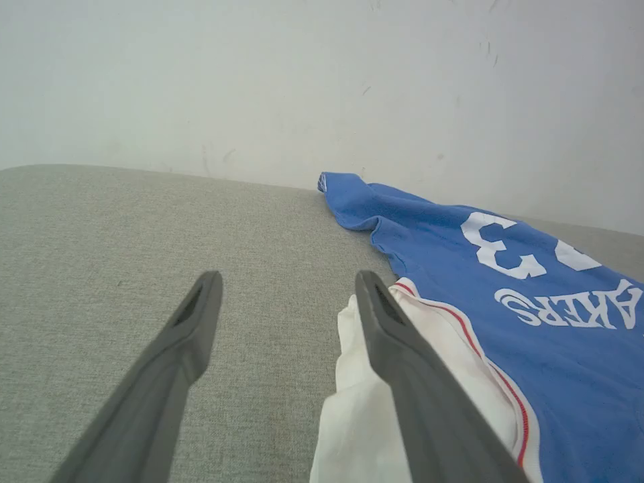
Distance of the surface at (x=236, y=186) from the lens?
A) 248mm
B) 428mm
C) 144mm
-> B) 428mm
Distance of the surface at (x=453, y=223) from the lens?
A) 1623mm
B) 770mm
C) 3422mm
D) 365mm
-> D) 365mm
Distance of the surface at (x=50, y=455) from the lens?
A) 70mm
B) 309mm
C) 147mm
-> C) 147mm
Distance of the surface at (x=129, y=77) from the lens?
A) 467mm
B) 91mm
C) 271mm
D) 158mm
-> A) 467mm
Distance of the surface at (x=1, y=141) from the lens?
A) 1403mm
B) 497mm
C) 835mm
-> B) 497mm
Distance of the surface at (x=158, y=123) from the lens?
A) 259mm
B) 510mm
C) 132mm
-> B) 510mm
